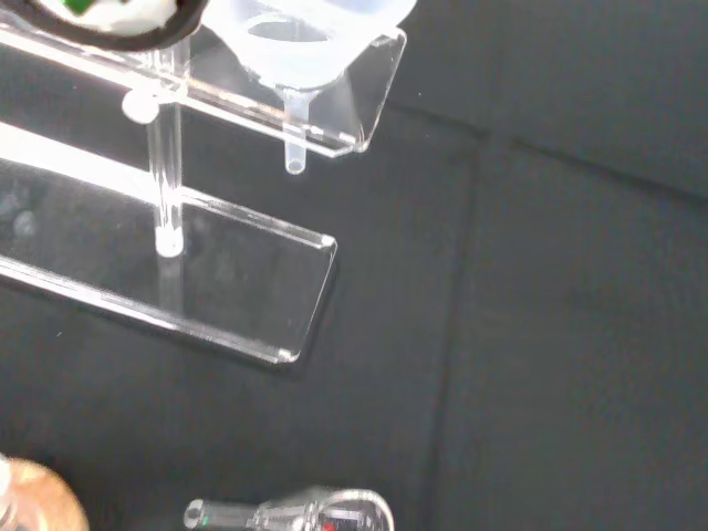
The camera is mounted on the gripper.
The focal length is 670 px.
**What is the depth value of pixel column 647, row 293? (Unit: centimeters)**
About 50.3 centimeters

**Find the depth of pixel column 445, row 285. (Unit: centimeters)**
About 46.6 centimeters

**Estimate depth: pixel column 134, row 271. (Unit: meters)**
About 0.418 meters

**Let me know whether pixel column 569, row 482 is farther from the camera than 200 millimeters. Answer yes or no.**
Yes

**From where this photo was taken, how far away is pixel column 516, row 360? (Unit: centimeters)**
About 44.7 centimeters

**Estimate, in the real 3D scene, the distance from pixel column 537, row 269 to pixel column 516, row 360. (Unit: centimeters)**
About 7.9 centimeters

